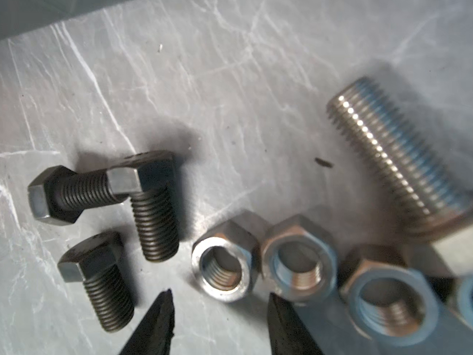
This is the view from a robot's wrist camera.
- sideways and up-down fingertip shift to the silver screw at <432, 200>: right by 5 centimetres, up by 5 centimetres
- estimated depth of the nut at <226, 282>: 9 centimetres
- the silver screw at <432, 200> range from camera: 6 centimetres
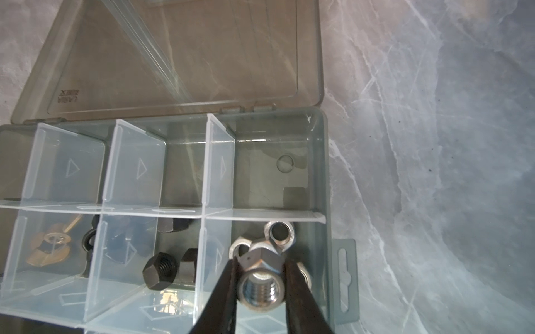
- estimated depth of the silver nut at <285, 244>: 15 centimetres
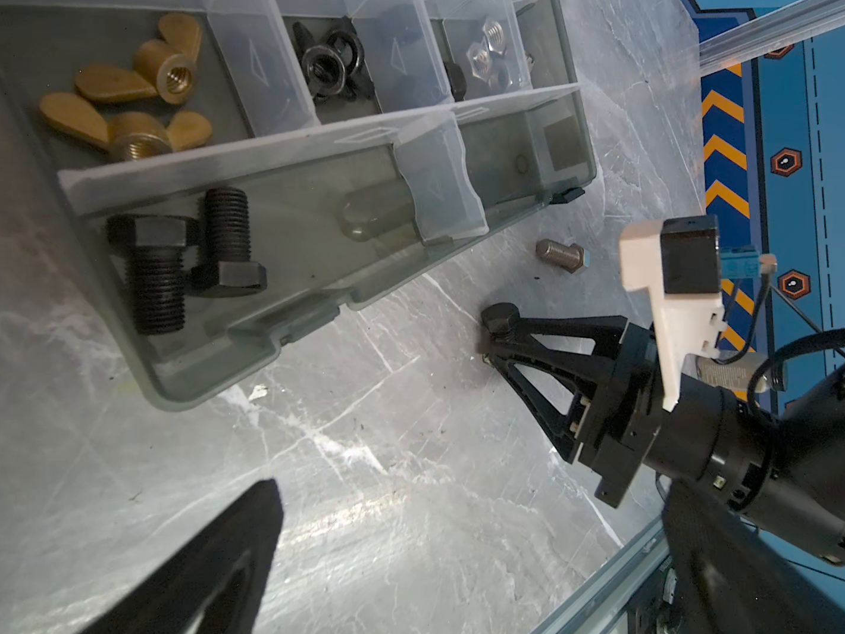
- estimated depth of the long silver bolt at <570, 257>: 34 centimetres
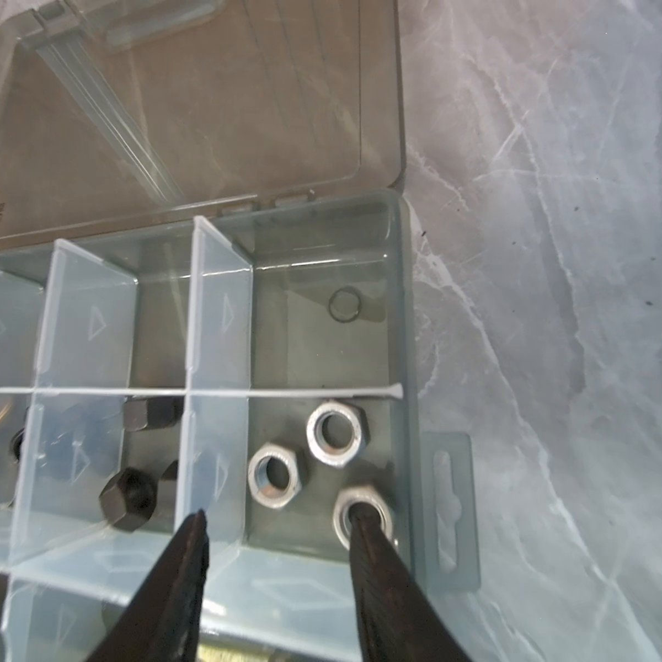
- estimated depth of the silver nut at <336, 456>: 15 centimetres
